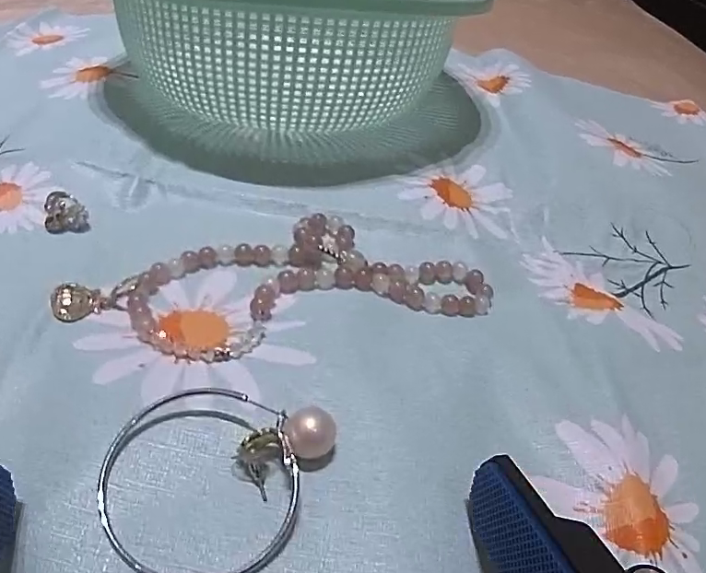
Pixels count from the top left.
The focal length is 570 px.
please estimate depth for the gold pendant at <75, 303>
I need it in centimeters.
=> ~15.6 centimeters
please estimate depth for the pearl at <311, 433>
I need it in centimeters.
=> ~12.6 centimeters
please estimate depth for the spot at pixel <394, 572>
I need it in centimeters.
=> ~11.0 centimeters
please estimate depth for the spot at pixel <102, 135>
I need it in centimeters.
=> ~23.3 centimeters
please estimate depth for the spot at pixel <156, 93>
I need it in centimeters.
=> ~25.1 centimeters
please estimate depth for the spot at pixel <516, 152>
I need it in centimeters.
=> ~27.3 centimeters
